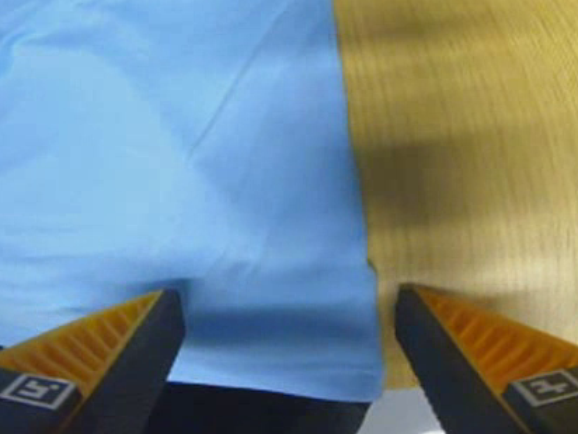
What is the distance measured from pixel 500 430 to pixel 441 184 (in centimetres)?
13.2

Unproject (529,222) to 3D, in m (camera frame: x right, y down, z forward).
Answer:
(0.108, 0.008, 0.170)

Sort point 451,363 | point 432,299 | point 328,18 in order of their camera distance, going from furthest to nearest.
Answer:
1. point 328,18
2. point 432,299
3. point 451,363

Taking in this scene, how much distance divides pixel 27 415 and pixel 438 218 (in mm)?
172

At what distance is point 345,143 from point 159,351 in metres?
0.128

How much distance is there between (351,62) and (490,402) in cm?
18.0

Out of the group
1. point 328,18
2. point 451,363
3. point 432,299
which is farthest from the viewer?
point 328,18

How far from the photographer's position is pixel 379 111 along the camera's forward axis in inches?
7.48

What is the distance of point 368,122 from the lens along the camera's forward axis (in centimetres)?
19.1

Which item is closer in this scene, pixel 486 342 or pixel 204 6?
pixel 486 342

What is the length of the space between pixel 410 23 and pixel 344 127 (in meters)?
0.076

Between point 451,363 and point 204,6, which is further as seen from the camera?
point 204,6

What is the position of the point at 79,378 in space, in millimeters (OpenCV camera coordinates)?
(-51, 49, 89)

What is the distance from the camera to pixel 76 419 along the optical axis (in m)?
0.072

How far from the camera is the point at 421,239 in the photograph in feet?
0.588

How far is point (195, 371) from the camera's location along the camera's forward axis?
7.11 inches

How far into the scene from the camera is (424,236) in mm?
179

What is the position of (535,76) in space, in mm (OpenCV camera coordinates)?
(125, -74, 175)

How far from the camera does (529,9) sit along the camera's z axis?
0.179 meters

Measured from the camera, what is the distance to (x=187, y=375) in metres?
0.181

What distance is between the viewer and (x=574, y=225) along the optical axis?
0.164m

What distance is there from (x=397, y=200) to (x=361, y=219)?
19 millimetres

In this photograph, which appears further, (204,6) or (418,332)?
(204,6)
